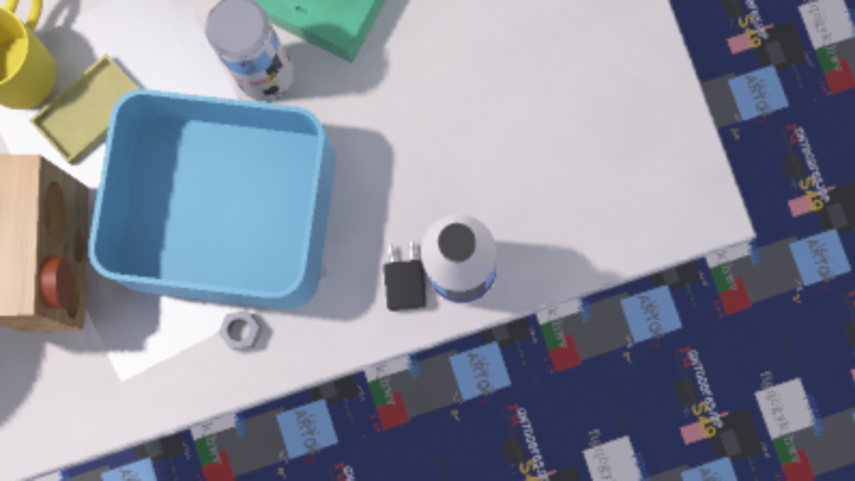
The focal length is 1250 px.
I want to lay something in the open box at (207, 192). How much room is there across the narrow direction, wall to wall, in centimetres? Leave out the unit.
15.8

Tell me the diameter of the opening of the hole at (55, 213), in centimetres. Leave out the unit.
5.4

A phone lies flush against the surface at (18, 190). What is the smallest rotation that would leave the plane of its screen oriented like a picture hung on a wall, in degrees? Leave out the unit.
90

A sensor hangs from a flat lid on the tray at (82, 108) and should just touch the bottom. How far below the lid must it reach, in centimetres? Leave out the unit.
1.1

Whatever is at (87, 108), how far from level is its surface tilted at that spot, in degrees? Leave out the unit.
0

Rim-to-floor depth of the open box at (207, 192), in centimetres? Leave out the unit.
7.5

